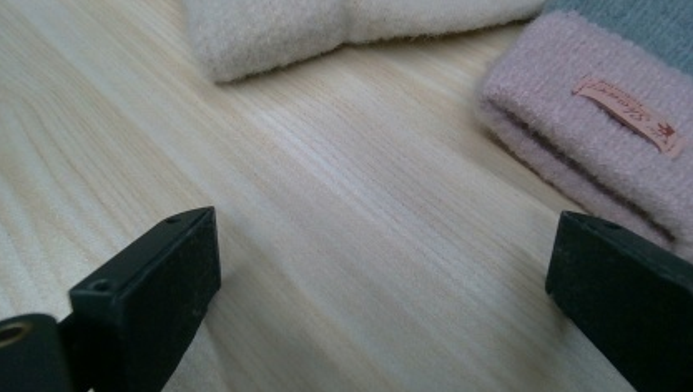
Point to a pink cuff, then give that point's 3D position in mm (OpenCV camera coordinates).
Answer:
(594,147), at (68, -13, 98)

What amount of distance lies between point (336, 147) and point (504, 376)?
80 millimetres

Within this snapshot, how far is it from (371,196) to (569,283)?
0.056m

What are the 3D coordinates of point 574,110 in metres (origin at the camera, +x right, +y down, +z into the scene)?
(0.065, -0.025, 0.103)

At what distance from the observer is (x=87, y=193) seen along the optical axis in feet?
0.368

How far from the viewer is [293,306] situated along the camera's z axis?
97 millimetres

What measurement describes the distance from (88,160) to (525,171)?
5.60 inches

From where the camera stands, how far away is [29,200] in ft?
0.365

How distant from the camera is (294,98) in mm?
130

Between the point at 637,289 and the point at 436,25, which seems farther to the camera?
the point at 436,25

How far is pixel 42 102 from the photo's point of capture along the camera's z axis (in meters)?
0.130

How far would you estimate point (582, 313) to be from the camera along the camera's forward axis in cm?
7.5

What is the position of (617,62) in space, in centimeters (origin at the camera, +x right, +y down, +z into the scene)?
(8.5, -4.2, 11.3)

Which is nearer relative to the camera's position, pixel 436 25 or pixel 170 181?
pixel 170 181

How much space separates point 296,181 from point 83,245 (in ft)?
0.211

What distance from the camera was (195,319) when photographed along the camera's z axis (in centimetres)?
7.5

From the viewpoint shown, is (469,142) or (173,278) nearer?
(173,278)

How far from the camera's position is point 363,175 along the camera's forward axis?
0.115m
